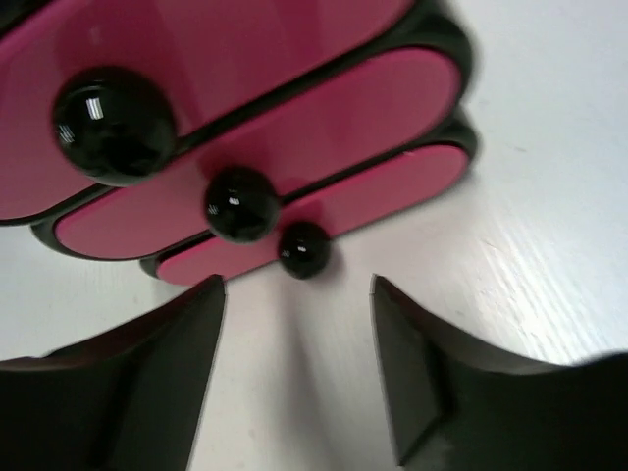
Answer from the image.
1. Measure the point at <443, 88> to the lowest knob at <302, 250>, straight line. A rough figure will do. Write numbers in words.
Ten centimetres.
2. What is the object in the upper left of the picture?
It is a set of pinkish-red rounded panels with dark edges and shiny black round knobs.
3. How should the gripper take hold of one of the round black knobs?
Close the fingers gently around its sides.
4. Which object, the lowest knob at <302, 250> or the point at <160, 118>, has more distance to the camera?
The lowest knob at <302, 250>.
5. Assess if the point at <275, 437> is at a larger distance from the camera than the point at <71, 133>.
Yep.
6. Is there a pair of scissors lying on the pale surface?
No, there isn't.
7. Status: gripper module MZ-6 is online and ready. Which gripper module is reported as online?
MZ-6
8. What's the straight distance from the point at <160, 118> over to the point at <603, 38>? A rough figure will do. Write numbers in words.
Twenty-three centimetres.
